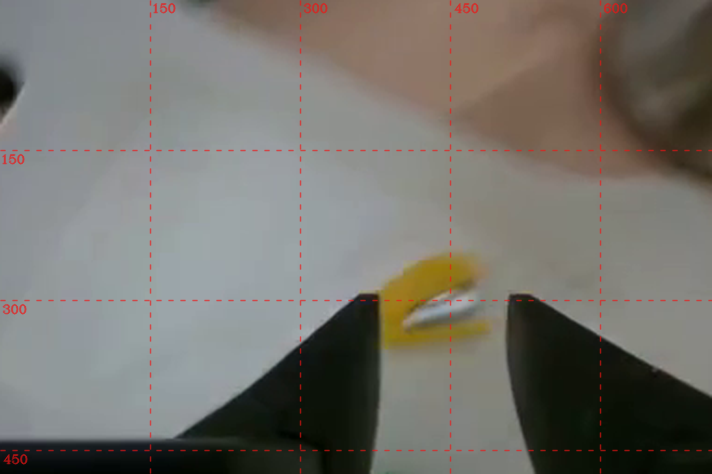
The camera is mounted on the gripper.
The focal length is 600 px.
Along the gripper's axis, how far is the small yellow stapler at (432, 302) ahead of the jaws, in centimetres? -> Roughly 7.9 centimetres
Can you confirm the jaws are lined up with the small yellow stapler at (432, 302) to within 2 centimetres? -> No
